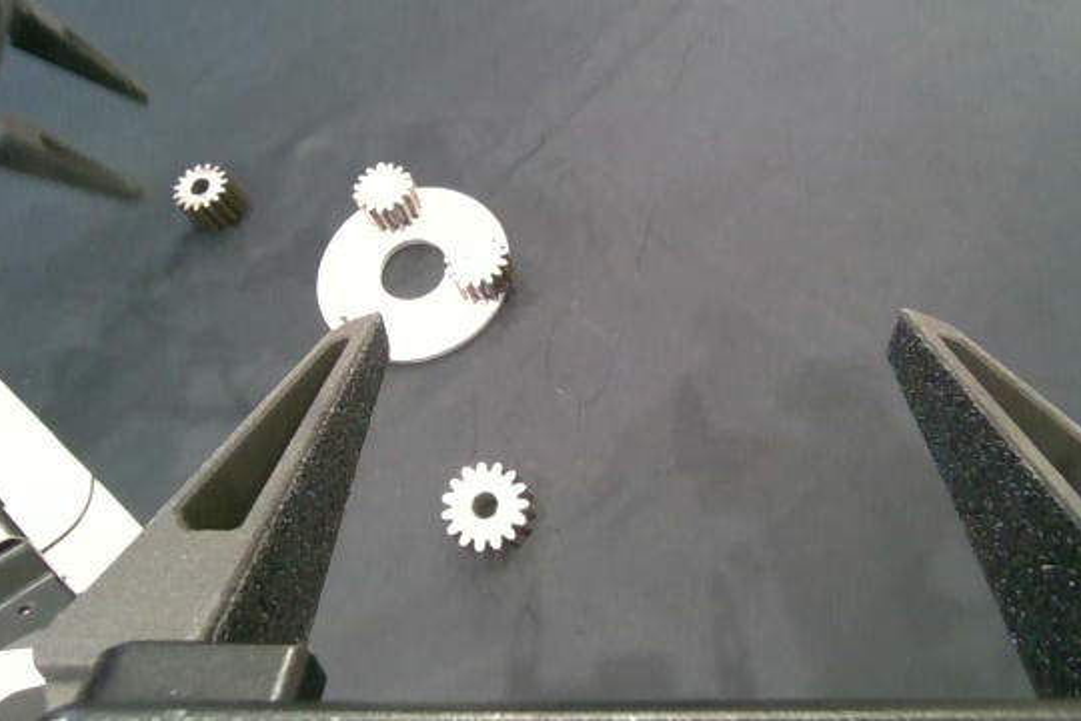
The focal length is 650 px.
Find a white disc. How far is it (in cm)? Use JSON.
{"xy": [435, 321], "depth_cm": 44.4}
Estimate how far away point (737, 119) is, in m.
0.500
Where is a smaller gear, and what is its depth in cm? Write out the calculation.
Position in the image: (487, 511)
Endpoints: (447, 507), (531, 507)
Span in the image = 531 - 447 = 84 px
Physical span ≈ 5.1 cm
Distance from the camera = focal length × physical span / span in the image = 650 × 5.1 / 84 = 39.5 cm
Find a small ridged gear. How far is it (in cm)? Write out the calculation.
Position in the image: (213, 199)
Endpoints: (191, 215), (231, 178)
Span in the image = √((231 - 191)² + (215 - 178)²) = 54 px
Physical span ≈ 3.9 cm
Distance from the camera = focal length × physical span / span in the image = 650 × 3.9 / 54 = 46.9 cm
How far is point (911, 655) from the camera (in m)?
0.355
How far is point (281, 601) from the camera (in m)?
0.080
